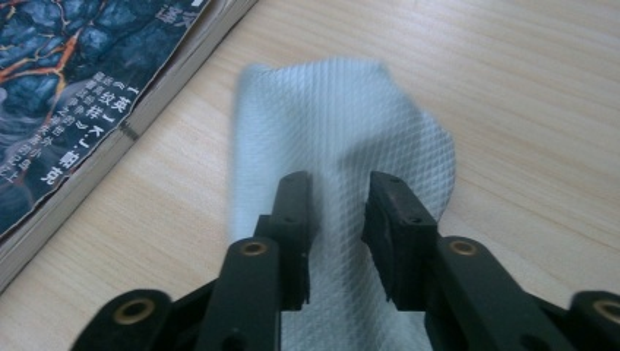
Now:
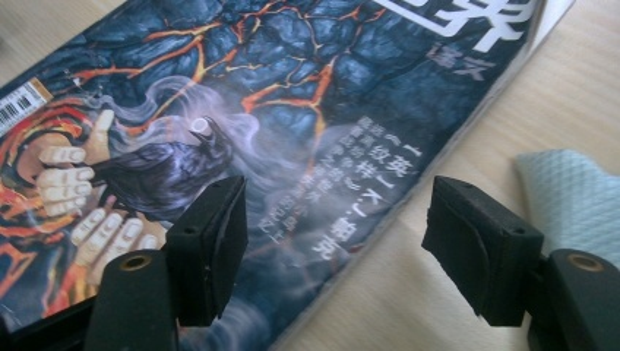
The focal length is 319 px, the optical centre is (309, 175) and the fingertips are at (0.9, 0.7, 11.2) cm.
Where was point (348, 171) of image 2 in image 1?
[79, 116]
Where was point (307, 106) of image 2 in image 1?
[52, 72]
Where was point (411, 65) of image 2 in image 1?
[142, 25]
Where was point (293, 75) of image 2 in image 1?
[41, 49]
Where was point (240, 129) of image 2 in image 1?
out of view
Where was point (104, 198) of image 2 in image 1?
out of view
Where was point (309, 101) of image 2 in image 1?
[53, 68]
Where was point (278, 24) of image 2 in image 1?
[32, 9]
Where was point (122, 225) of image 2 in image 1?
out of view
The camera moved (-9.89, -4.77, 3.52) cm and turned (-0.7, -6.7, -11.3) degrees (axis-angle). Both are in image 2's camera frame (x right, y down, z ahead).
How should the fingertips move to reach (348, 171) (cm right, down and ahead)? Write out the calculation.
Same point in image 1: (79, 116)
Lens distortion: small
Corrected for the turn = (79, 116) rotated by (0.7, 6.7, 11.3) degrees = (146, 79)
Parallax in x = 146 − 348 = -202 px
Pixels from centre = 146 − 309 = -163 px
Depth = (focal length × move right − pixels from centre × move ahead) ÷ parallax = (319 × (-9.89) − (-163) × 3.52) ÷ (-202) = (-3154.91 − (-573.76)) ÷ (-202) = -2581.15 ÷ (-202) = 12.8 cm
Right of the camera = (x − centre x) × depth ÷ focal length = (348 − 309) × 12.8 ÷ 319 = 1.6 cm
Down from the camera = (y − centre y) × depth ÷ focal length = (171 − 175) × 12.8 ÷ 319 = -0.2 cm
From the fingertips = (right, down, depth) − fingertips = (1.6, -0.2, 12.8) − (0.9, 0.7, 11.2) = (0.7, -0.9, 1.6) cm
Between the fingers? no
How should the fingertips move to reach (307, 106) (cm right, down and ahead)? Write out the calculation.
Same point in image 1: (52, 72)
Lens distortion: small
Corrected for the turn = (52, 72) rotated by (0.7, 6.7, 11.3) degrees = (130, 34)
Parallax in x = 130 − 307 = -177 px
Pixels from centre = 130 − 309 = -179 px
Depth = (focal length × move right − pixels from centre × move ahead) ÷ parallax = (319 × (-9.89) − (-179) × 3.52) ÷ (-177) = (-3154.91 − (-630.08)) ÷ (-177) = -2524.83 ÷ (-177) = 14.3 cm
Right of the camera = (x − centre x) × depth ÷ focal length = (307 − 309) × 14.3 ÷ 319 = -0.1 cm
Down from the camera = (y − centre y) × depth ÷ focal length = (106 − 175) × 14.3 ÷ 319 = -3.1 cm
From the fingertips = (right, down, depth) − fingertips = (-0.1, -3.1, 14.3) − (0.9, 0.7, 11.2) = (-1.0, -3.8, 3.1) cm
Between the fingers? no
